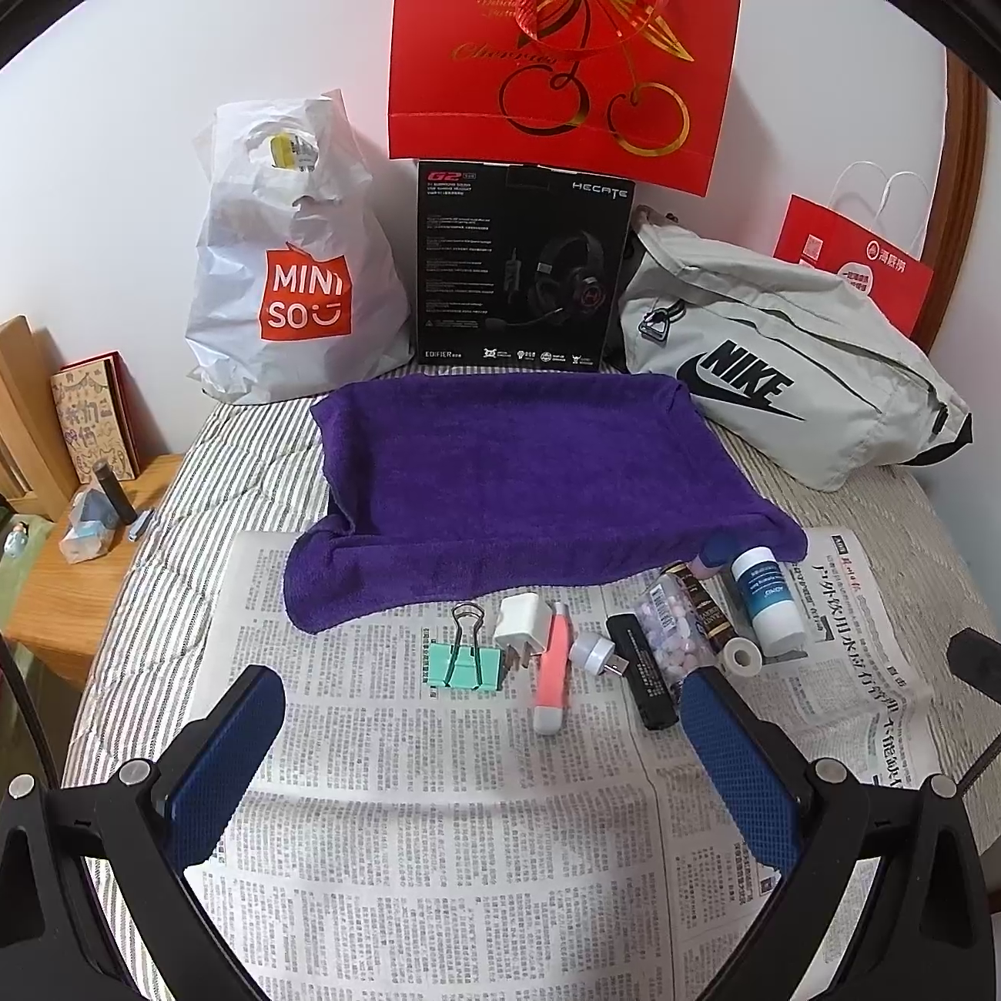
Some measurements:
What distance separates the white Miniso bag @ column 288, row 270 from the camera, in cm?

Roughly 33.6 cm.

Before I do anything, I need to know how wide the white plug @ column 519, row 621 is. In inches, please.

Roughly 1.2 in.

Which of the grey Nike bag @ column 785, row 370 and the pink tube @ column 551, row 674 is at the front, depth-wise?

The pink tube.

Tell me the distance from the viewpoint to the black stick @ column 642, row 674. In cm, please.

Roughly 26.3 cm.

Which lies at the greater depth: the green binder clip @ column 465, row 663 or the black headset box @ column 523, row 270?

The black headset box.

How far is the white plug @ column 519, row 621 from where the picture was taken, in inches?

Roughly 10.8 in.

